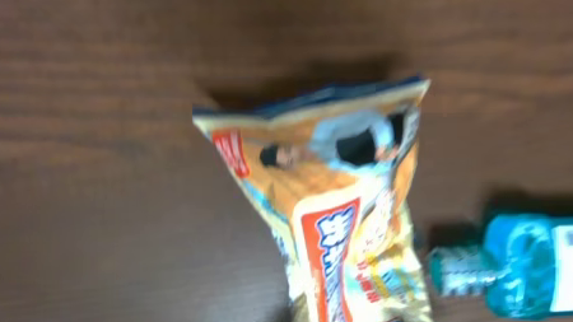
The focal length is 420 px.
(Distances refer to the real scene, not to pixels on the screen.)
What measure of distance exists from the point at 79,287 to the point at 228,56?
0.17m

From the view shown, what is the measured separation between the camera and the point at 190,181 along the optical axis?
0.27m

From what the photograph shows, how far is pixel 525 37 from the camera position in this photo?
11.23 inches

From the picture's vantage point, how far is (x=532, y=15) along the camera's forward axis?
11.26 inches

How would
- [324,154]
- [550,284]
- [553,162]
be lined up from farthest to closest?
[553,162] → [550,284] → [324,154]

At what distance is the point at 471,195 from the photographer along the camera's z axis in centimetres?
28.0

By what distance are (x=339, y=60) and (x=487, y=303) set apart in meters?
0.19

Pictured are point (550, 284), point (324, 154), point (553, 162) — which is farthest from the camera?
point (553, 162)

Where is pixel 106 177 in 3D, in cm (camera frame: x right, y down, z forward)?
(-11.0, 1.1, 27.0)

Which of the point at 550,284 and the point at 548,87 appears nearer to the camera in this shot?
the point at 550,284

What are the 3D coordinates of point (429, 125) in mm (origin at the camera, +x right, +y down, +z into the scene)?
(100, -25, 280)

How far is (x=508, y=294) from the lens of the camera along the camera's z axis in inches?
9.68

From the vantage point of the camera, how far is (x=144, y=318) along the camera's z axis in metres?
0.27

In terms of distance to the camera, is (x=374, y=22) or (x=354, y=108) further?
(x=374, y=22)

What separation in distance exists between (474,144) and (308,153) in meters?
0.14

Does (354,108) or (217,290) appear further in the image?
(217,290)

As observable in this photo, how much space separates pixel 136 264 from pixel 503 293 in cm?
23.5

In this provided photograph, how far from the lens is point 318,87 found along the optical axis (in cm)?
27.8

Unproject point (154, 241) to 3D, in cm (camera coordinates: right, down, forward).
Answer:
(-8.2, 5.1, 27.0)

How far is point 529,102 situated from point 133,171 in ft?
0.91

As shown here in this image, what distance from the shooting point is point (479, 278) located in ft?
0.82

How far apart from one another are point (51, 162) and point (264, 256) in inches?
5.57

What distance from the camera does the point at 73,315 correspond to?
0.877ft
